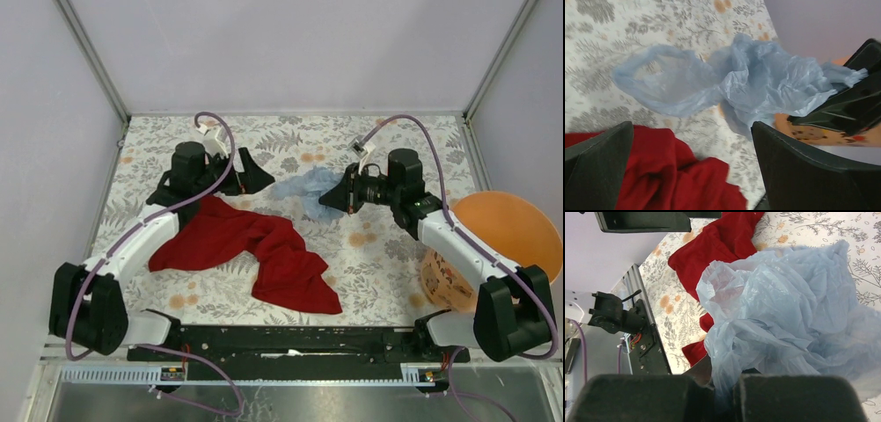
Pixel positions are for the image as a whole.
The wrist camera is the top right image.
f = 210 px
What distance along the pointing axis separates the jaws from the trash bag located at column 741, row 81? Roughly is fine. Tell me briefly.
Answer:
Still 0.07 m.
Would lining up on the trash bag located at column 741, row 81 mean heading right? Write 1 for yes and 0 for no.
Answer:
1
